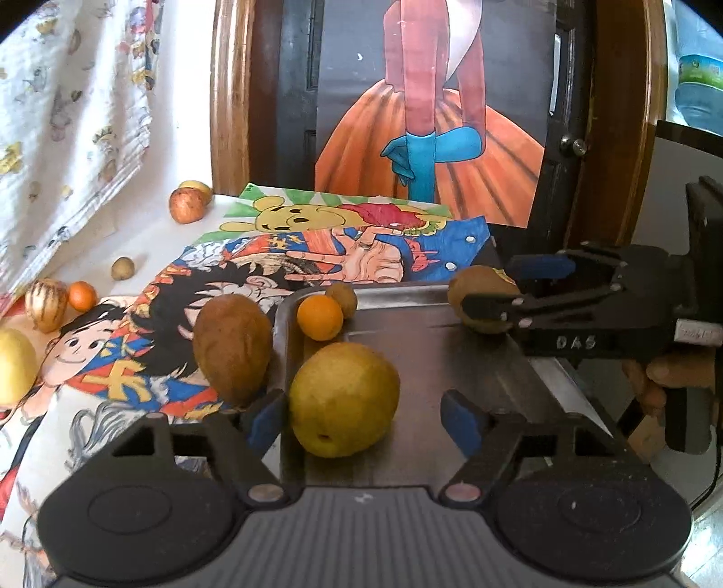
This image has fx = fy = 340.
> Which is at a greater distance from the camera, the kiwi at pixel (468, 283) or the yellow pear at pixel (345, 398)?
the kiwi
> Please tell me the depth of the point at (308, 464) as seen from the camera. Measure in inches.
6.0 in
> What's nearer the camera in this picture, the metal tray at pixel (434, 344) or the brown kiwi-like fruit at pixel (233, 346)?
the brown kiwi-like fruit
> How far is the point at (556, 152) from where the picture was taken, in inches?
28.3 in
> What's the depth to the point at (458, 555), in inches?
1.6 in
> Distance of the small brown fruit at pixel (342, 296) from the lens, in inches?
10.0 in
